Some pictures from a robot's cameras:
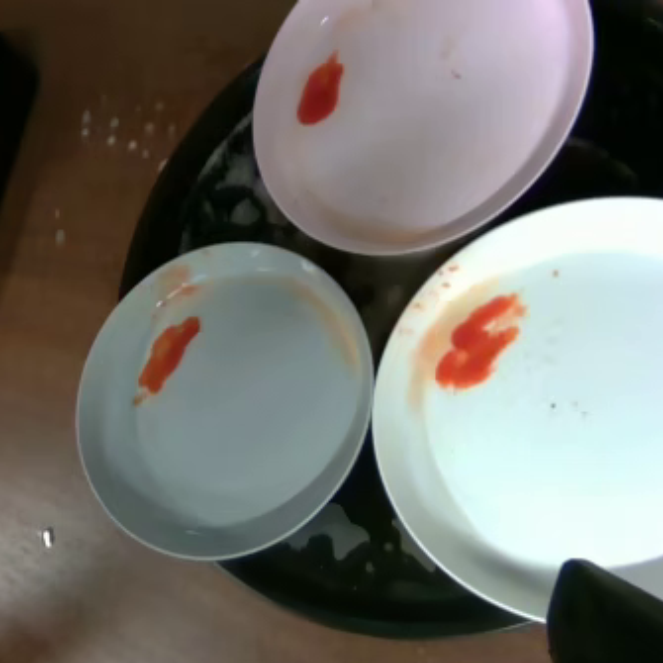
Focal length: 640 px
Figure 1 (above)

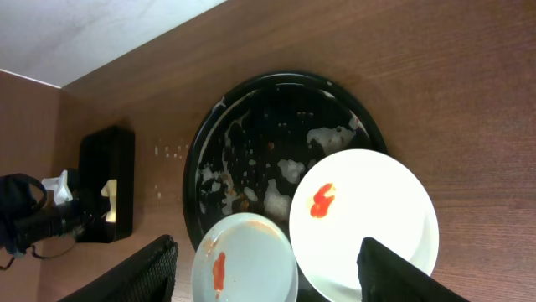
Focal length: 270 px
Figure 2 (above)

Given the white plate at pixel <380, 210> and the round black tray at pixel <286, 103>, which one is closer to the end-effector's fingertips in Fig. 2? the white plate
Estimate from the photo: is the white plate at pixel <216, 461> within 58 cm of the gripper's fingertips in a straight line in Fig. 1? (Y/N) Y
